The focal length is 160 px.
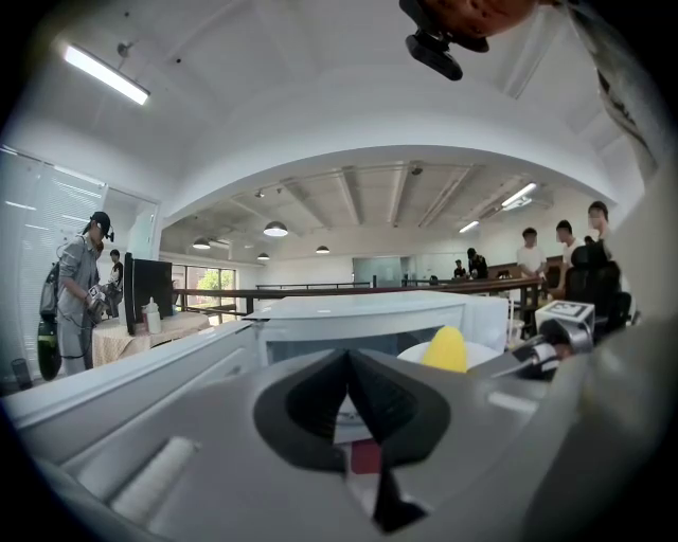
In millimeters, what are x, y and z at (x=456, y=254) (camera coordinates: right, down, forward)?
(3606, -529, 4375)

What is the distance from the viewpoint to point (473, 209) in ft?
13.330

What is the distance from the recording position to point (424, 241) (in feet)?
15.039

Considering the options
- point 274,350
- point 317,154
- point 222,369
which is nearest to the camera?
point 222,369

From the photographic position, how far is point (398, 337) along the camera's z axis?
0.398 m

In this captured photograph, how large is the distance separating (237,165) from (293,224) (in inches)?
150.57

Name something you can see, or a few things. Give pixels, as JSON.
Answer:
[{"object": "corn", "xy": [446, 348]}]

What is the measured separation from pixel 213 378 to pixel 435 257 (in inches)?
210.99

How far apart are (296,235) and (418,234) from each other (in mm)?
4027

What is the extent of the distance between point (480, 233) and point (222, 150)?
22.075 feet

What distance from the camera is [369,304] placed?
279 mm

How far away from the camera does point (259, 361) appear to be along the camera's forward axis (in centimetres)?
18.3

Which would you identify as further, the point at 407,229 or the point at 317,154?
the point at 407,229

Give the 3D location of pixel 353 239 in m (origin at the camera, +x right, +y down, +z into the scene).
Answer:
(0.389, -1.003, 4.980)

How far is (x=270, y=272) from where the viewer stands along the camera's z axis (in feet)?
17.550

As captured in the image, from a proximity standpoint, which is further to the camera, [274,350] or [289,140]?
[289,140]

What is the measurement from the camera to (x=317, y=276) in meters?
5.095

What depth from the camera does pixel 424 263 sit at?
454.3 cm
